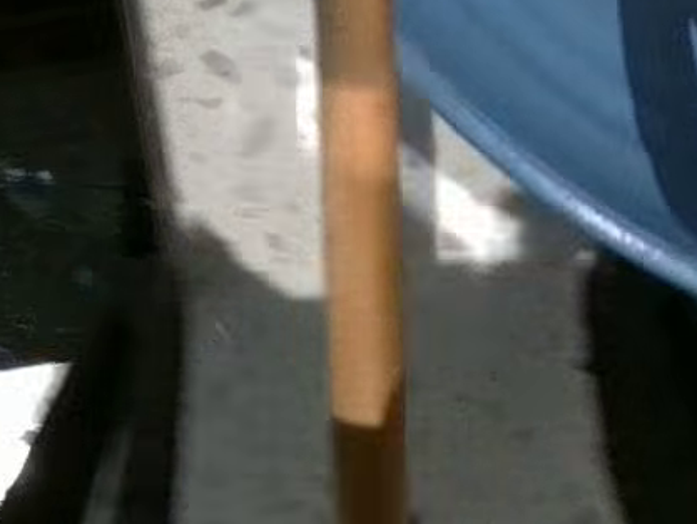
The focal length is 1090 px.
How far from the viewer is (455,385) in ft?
0.46

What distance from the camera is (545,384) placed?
14.1 cm

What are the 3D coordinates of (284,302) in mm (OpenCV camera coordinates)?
(-9, 6, 139)

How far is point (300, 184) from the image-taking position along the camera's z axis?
140 millimetres

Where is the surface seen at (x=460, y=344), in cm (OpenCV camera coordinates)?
(1.4, 1.1, 14.1)

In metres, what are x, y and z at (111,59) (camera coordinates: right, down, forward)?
(-0.029, -0.024, 0.129)

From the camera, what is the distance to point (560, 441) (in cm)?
14.1

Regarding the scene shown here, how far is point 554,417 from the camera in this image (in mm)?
141

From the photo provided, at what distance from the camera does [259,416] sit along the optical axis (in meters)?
0.14

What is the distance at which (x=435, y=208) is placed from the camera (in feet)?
0.46

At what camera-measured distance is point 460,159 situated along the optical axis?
142mm

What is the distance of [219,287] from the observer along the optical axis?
0.14 metres
